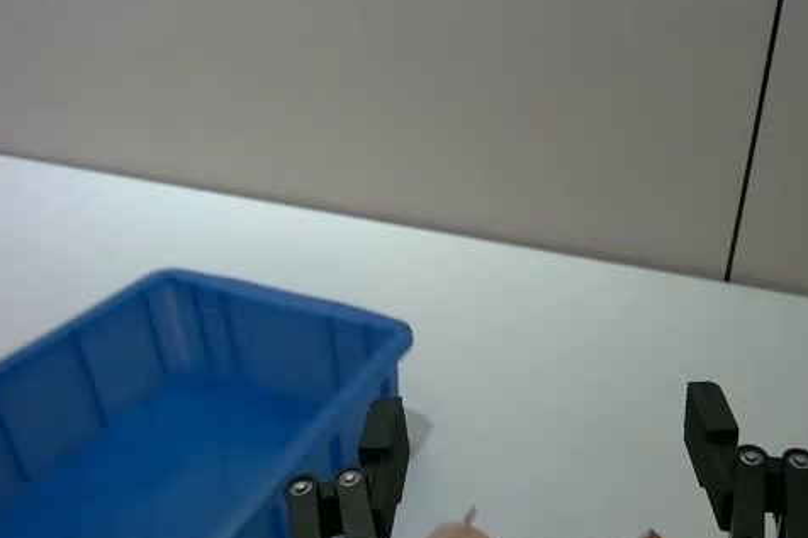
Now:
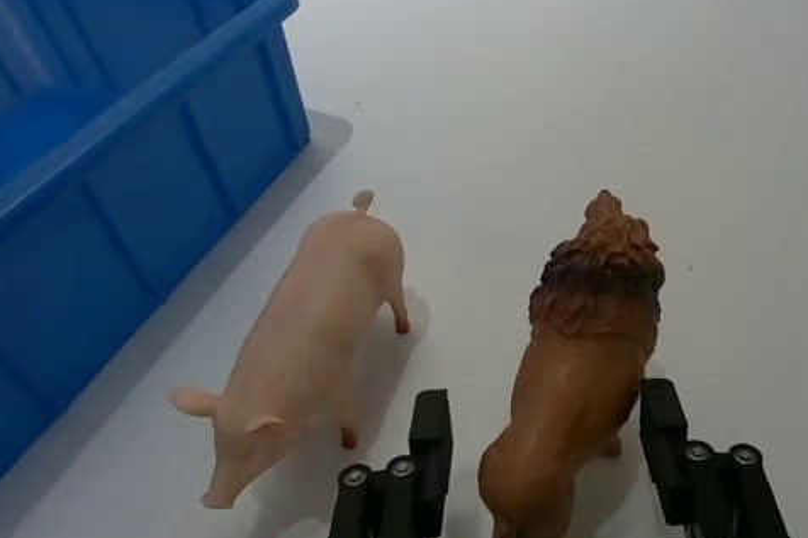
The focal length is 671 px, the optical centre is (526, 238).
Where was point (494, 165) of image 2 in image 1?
[548, 467]
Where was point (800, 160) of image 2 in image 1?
hidden
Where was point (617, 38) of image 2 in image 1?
[638, 351]
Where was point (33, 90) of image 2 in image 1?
[176, 373]
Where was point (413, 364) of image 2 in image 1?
out of view
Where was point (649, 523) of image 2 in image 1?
out of view
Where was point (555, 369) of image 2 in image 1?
out of view
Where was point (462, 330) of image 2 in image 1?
out of view
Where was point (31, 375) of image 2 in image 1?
out of view
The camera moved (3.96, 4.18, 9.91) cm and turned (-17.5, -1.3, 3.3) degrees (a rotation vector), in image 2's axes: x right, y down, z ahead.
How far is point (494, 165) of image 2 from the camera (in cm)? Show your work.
Same point in image 1: (548, 467)
Lens distortion: small
With the camera's turn undone = (548, 467) rotated by (17.5, 1.3, -3.3) degrees = (569, 252)
Parallax in y = 252 - 165 = 87 px
Pixels from centre = 252 - 238 = 14 px
Depth = (focal length * move down - pixels from centre * move ahead) / parallax = (671 * 4.18 - 14 * 9.91) / 87 = (2804.78 - 138.74) / 87 = 2666.04 / 87 = 30.6 cm
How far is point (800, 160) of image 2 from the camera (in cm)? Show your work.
Same point in image 1: hidden, so can't triangulate
Depth ~ 29.3 cm
